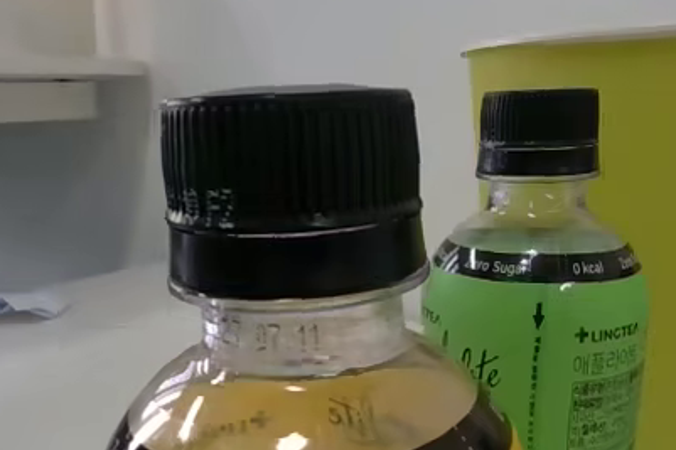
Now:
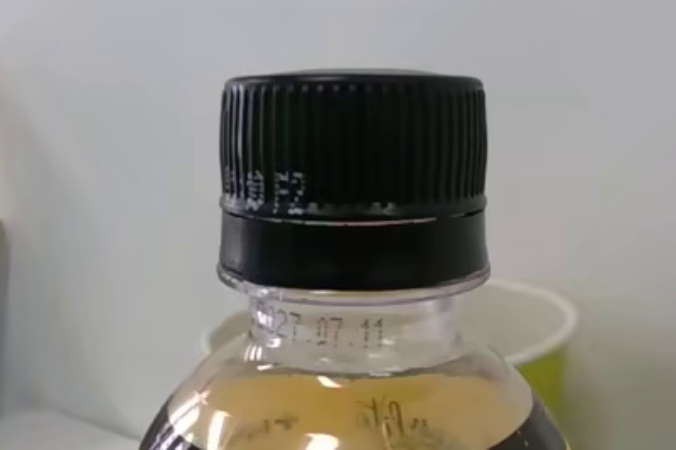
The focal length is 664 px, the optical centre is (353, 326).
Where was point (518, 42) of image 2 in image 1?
out of view
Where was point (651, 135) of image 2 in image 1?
out of view
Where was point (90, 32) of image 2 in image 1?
out of view
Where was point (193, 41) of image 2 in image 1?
out of view
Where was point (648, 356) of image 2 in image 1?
out of view
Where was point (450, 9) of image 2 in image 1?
out of view
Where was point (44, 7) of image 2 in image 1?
out of view
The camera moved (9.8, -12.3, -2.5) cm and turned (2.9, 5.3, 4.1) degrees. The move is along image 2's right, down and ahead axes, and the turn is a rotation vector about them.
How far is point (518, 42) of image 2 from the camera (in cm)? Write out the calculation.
Same point in image 1: out of view, so can't triangulate
Depth by eye ≈ 40.4 cm
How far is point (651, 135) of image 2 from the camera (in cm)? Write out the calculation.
Same point in image 1: out of view, so can't triangulate
Depth by eye ≈ 37.1 cm
